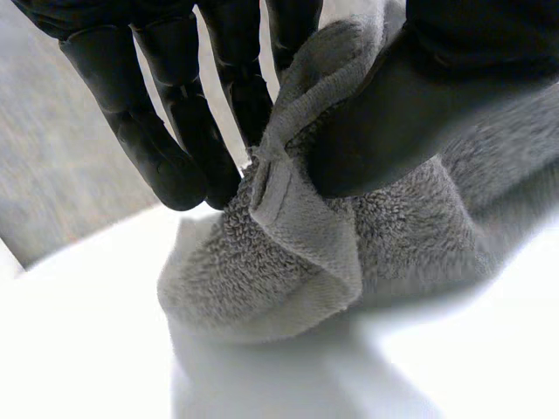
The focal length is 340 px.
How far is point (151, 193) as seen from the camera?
621 millimetres

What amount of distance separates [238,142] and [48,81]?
31.6 centimetres

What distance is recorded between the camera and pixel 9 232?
0.560 meters

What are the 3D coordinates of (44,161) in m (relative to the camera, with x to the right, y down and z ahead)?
(-0.385, -0.083, 0.555)

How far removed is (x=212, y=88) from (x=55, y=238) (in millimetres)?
379

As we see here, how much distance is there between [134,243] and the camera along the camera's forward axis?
48.2 centimetres

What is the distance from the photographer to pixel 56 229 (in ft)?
1.914

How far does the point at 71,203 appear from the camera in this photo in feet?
1.910

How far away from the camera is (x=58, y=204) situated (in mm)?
575

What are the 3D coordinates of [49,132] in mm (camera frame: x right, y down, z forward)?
(-372, -129, 547)

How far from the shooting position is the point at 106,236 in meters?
0.563

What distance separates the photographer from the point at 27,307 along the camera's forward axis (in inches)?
16.56

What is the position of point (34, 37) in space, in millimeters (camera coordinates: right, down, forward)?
(-371, -265, 513)

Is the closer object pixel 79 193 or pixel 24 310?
pixel 24 310

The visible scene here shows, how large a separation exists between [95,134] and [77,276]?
0.814 feet

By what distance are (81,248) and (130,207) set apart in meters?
0.105

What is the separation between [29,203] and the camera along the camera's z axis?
56.1cm

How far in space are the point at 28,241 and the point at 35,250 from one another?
0.77 inches

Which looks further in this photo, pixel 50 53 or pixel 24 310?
pixel 50 53

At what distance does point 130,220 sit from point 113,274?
0.205 meters

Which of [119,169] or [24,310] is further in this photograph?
[119,169]
